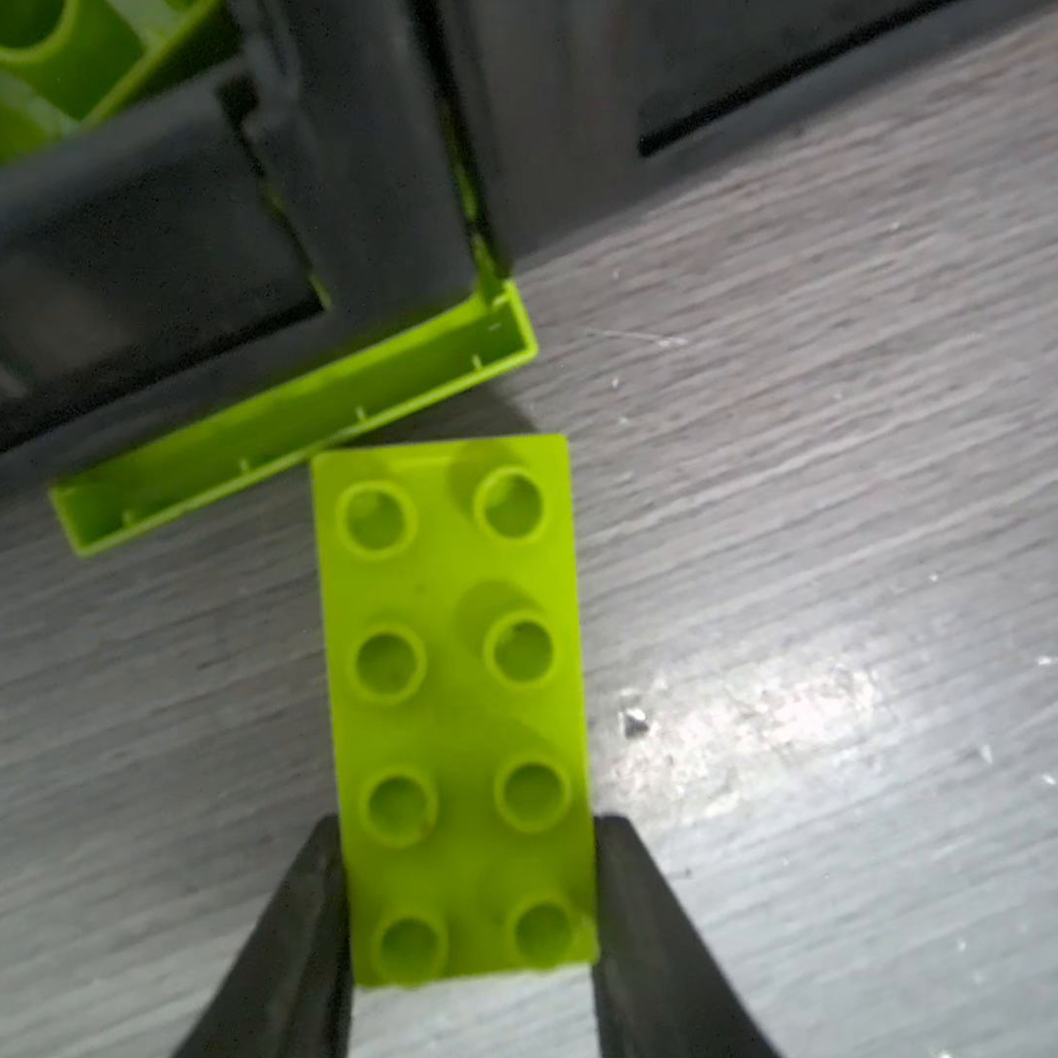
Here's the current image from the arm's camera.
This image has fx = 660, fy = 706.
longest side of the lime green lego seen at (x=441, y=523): 62mm.
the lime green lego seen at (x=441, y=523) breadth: 31mm.
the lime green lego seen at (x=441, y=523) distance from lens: 80mm.
